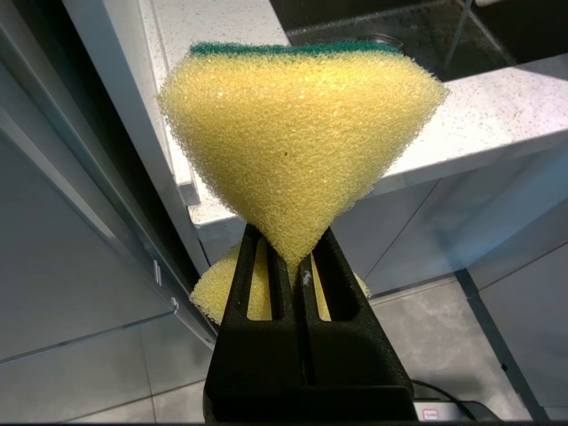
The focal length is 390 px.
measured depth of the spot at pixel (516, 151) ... 44.6 centimeters
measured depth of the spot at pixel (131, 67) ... 22.2 centimeters
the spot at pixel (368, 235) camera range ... 61.1 centimeters
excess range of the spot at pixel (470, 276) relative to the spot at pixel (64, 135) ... 92.6 centimeters
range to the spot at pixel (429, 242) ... 76.2 centimeters
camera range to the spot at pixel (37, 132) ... 19.2 centimeters
